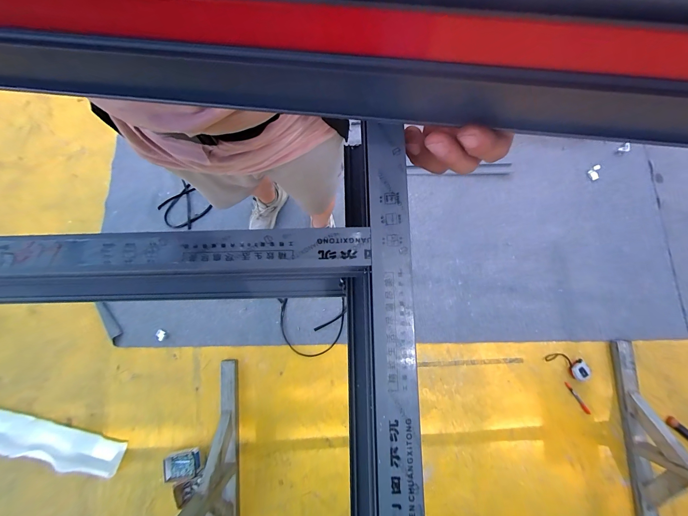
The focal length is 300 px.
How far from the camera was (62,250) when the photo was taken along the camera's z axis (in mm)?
198

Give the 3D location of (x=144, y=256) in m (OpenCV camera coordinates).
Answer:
(-0.131, -0.001, 0.198)

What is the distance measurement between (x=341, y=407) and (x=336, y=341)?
0.894 ft

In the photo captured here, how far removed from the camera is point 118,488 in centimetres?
106.7

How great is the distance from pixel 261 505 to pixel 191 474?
0.274m

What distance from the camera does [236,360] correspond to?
1.201m

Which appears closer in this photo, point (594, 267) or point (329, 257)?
point (329, 257)

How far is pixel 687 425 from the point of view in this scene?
114.7cm

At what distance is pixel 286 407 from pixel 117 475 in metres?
0.624

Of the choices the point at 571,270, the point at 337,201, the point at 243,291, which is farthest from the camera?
the point at 571,270

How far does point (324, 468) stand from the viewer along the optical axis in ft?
3.732

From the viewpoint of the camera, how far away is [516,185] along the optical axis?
52.43 inches

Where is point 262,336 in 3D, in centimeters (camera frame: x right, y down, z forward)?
(-33.9, 32.5, 125.0)

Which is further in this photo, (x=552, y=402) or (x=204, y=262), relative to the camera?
(x=552, y=402)

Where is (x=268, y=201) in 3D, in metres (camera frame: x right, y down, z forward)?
(-0.307, -0.227, 1.220)

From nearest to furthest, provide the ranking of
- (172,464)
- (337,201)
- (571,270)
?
(337,201)
(172,464)
(571,270)

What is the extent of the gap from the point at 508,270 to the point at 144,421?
1.550 metres

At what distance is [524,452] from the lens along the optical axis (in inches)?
44.57

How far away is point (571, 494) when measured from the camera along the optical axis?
1.076 metres

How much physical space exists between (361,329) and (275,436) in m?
1.058

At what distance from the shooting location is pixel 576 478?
3.596ft

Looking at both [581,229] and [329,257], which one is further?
[581,229]

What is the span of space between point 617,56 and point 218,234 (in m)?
0.239
